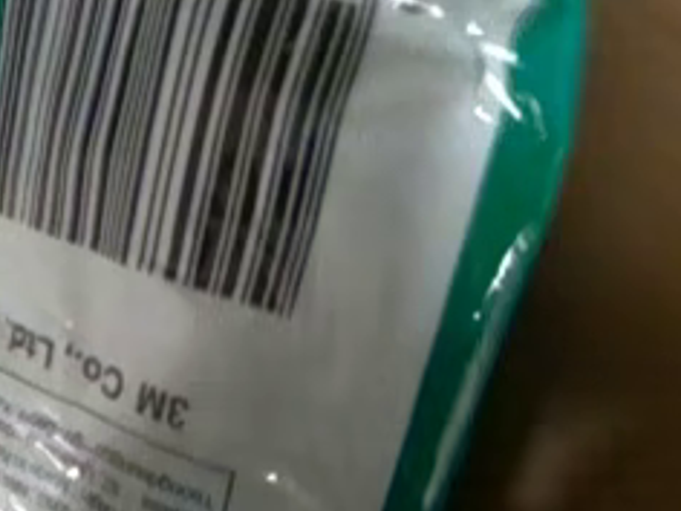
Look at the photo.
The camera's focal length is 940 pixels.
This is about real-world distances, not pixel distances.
What's the spatial distance between the point at (18, 223) and the point at (258, 41)?
=> approximately 34 mm
Give me the depth of the point at (318, 229).
=> approximately 84 mm
What's the depth to the point at (587, 177)?
=> approximately 88 mm
